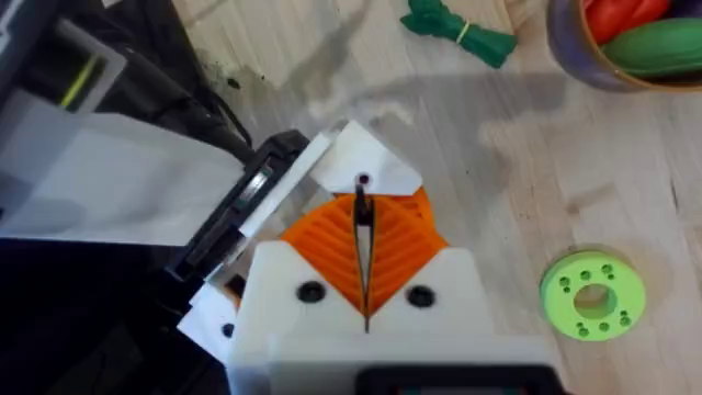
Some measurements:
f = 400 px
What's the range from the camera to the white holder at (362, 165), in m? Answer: Approx. 0.217 m.
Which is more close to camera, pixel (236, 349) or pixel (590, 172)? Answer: Pixel (236, 349).
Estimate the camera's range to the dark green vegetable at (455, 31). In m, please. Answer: Approx. 0.342 m.
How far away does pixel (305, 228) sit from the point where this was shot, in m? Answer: Approx. 0.168 m.
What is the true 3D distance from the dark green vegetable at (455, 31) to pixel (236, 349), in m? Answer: Approx. 0.316 m.
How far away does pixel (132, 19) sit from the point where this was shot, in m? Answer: Approx. 0.397 m.
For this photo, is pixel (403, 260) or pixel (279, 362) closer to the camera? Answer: Pixel (279, 362).
